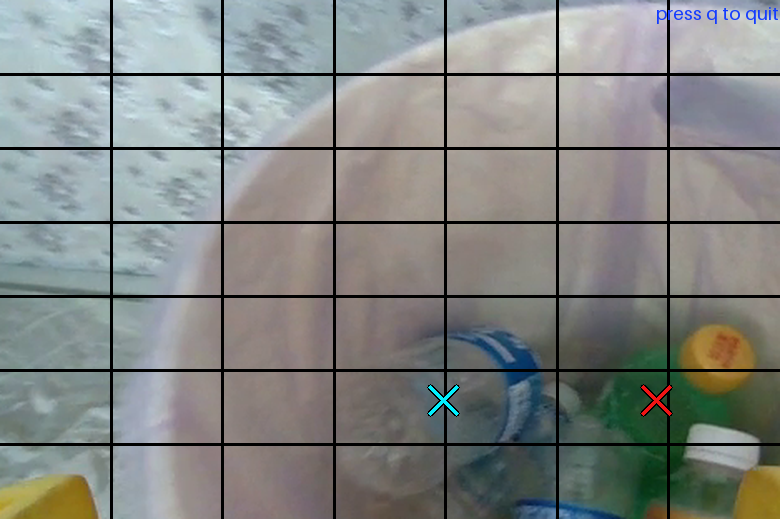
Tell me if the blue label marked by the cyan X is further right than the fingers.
Yep.
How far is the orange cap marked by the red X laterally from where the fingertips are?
Right 12.5cm.
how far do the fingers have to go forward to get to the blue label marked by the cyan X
Approx. 16.4cm.
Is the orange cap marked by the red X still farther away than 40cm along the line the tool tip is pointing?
Nope.
